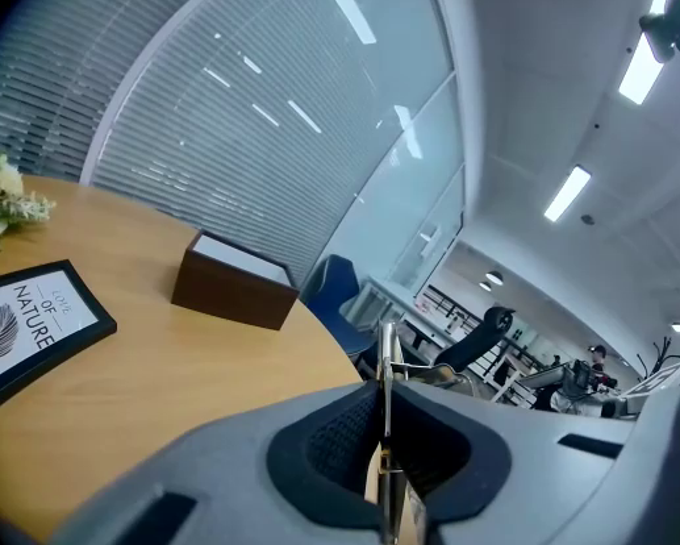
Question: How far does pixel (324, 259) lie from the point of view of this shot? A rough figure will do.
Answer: 1.3m

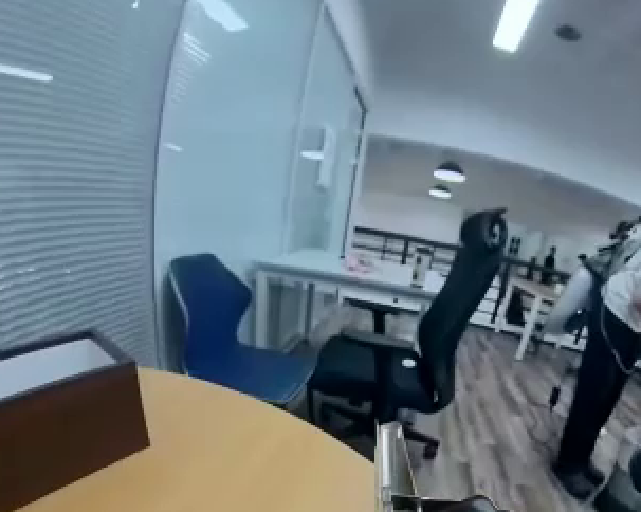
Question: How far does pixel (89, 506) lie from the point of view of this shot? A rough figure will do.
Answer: 0.2m

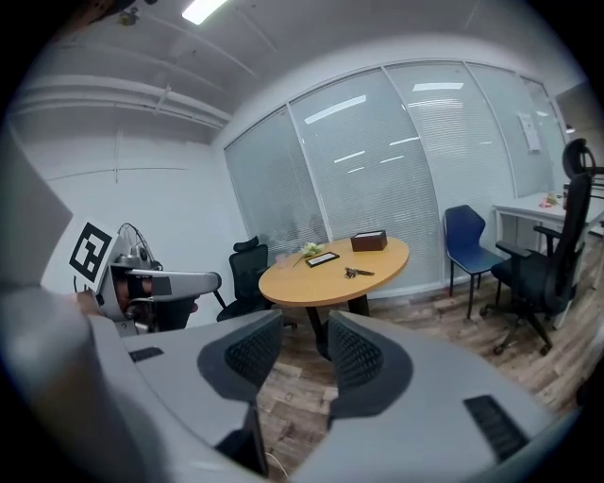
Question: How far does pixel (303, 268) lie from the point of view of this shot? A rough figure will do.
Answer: 0.9m

